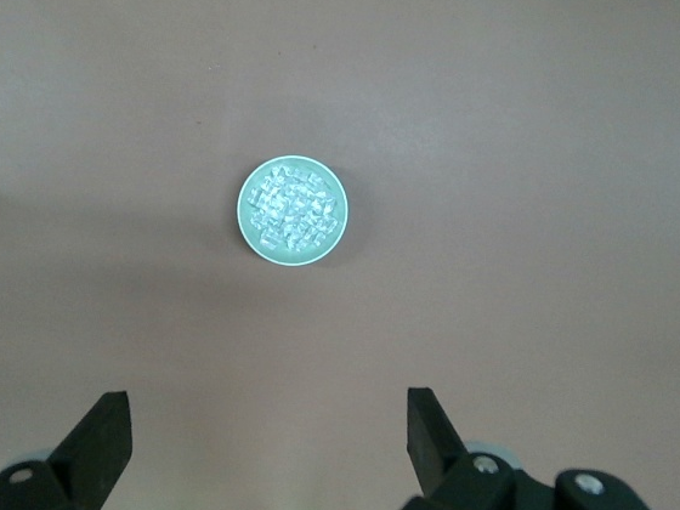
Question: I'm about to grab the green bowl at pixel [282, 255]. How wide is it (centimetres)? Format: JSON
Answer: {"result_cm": 13.6}

